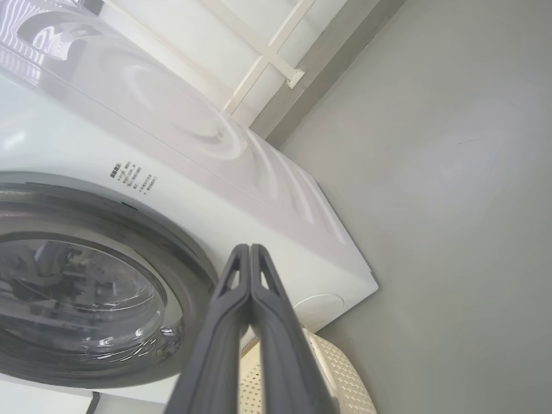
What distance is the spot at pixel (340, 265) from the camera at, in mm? 461 millimeters
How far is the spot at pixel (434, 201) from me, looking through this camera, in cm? 54.6 centimeters
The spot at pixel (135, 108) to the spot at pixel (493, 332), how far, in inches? 21.6 inches
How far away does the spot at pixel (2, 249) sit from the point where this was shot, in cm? 32.0 centimeters
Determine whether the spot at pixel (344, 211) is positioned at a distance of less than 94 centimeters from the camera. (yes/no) yes
